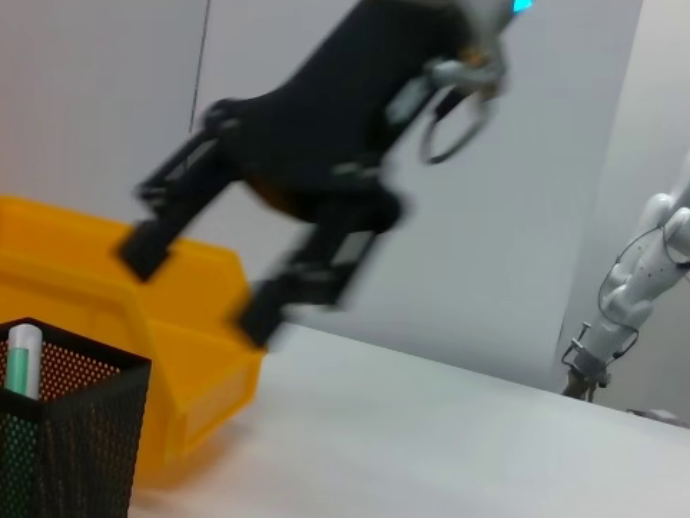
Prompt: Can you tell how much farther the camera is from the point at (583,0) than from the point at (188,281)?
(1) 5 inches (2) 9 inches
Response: 2

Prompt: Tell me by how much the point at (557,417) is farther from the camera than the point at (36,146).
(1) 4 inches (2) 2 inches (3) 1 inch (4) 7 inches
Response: 1

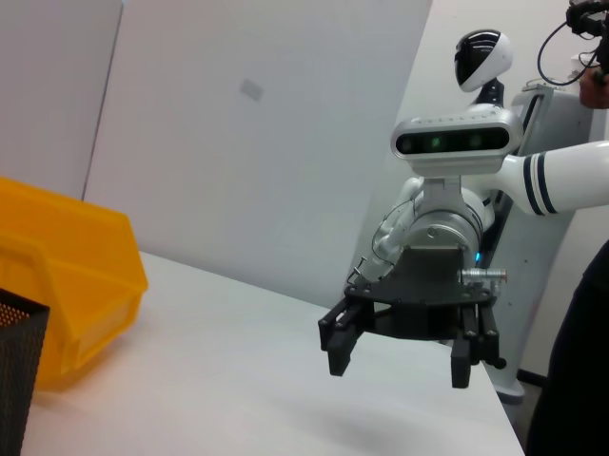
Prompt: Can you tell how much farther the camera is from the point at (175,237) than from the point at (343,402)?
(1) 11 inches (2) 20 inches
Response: 1

